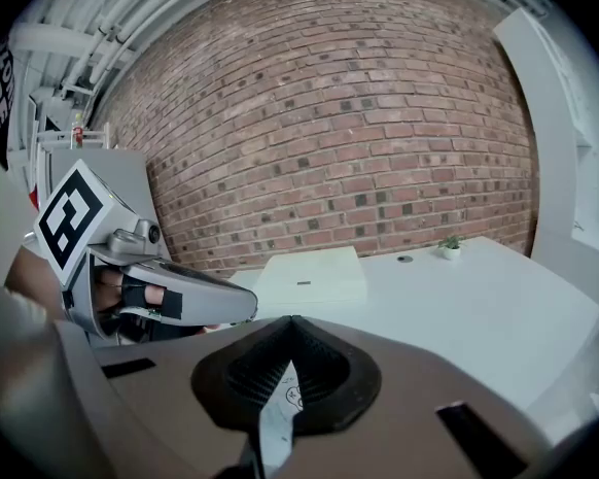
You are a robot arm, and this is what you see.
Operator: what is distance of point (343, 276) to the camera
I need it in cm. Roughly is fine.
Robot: 41 cm or so.
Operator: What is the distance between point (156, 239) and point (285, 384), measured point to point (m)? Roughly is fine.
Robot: 0.25 m
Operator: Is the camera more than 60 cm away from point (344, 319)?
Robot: No
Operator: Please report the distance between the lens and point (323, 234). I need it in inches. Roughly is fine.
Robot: Looks like 24 in.
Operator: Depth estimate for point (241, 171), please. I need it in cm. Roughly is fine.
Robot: I'd estimate 59 cm.
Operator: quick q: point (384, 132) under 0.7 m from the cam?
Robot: Yes
